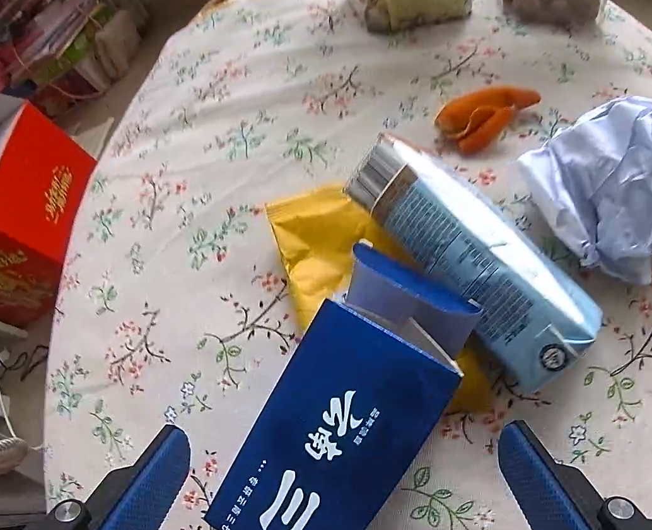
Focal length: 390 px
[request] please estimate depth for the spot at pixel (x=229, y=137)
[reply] 265 mm.
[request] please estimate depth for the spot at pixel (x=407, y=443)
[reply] 113 mm.
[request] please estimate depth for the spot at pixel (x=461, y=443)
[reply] 150 mm.
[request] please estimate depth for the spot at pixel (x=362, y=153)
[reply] 225 mm.
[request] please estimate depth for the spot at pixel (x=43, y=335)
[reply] 610 mm.
